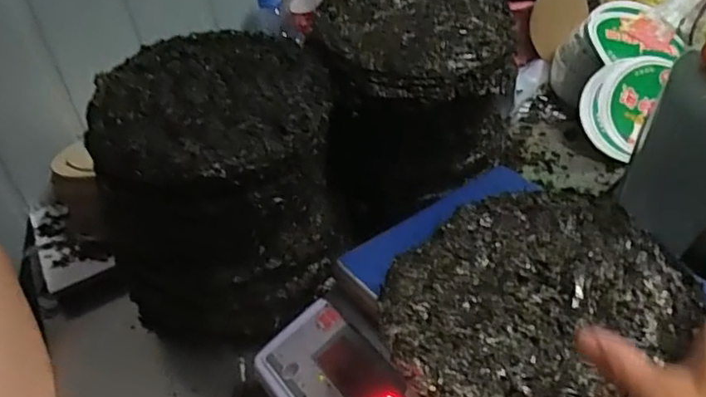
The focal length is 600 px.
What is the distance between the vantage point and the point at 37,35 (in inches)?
26.70

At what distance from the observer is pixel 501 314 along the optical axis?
0.396m

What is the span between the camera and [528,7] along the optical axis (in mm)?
875

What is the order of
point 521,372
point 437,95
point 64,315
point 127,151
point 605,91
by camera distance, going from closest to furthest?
point 521,372 < point 127,151 < point 437,95 < point 64,315 < point 605,91

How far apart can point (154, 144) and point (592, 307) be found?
0.343 m

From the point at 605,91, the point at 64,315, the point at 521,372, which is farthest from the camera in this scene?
the point at 605,91

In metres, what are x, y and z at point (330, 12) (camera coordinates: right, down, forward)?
(-0.022, -0.188, 0.603)

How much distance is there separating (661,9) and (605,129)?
0.736ft

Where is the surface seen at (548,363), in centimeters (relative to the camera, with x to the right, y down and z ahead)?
(12.3, 10.3, 36.6)

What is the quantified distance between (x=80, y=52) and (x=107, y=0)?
0.068m

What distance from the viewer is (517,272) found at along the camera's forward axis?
1.390 ft

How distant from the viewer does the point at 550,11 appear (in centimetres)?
89.6

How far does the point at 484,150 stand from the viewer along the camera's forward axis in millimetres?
636

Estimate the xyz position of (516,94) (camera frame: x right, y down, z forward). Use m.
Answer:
(0.237, -0.151, 0.855)

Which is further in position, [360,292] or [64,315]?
[64,315]

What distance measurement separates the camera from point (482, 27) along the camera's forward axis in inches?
23.02

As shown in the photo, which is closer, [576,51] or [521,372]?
[521,372]

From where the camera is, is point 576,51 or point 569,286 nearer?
point 569,286

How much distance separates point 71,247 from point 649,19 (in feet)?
2.613

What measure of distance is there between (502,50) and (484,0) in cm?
8.9

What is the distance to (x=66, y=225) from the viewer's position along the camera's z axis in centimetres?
72.6

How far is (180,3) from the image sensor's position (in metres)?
0.738

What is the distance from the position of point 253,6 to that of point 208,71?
276 millimetres
